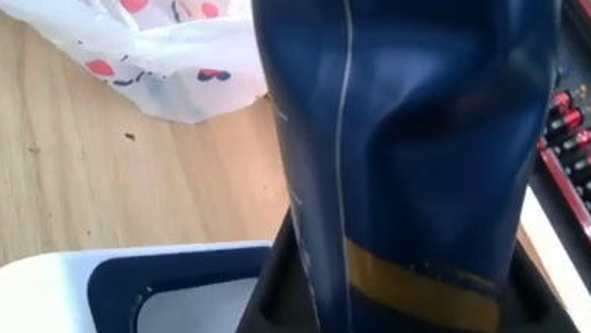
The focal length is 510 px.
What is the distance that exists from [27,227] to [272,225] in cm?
19.5

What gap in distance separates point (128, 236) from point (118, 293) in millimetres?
117

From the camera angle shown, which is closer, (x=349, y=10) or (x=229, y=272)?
(x=349, y=10)

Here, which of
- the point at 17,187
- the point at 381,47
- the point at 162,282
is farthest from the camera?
the point at 17,187

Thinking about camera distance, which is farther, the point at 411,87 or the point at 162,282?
the point at 162,282

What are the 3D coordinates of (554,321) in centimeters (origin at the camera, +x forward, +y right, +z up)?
(7.4, 4.0, -2.4)

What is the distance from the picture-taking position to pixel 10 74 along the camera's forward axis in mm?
237

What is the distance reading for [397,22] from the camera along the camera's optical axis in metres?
0.047

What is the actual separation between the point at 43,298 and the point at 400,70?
10.3cm

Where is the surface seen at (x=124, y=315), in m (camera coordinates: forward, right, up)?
(0.131, -0.043, -0.038)

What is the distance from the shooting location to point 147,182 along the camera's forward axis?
0.279m

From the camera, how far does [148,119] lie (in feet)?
1.029

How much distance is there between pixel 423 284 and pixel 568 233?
6.066 feet

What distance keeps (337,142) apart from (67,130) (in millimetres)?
226

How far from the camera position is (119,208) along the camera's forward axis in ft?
0.818

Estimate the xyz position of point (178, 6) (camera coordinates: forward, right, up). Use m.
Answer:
(0.409, -0.089, 0.122)

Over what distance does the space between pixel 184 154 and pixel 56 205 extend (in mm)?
112

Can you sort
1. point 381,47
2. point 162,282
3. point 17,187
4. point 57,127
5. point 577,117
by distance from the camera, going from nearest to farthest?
point 381,47 < point 162,282 < point 17,187 < point 57,127 < point 577,117

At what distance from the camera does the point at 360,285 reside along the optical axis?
5.9 centimetres

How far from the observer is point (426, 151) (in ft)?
0.166

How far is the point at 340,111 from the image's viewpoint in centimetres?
5.1

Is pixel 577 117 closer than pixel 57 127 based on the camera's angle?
No

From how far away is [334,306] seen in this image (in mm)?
63
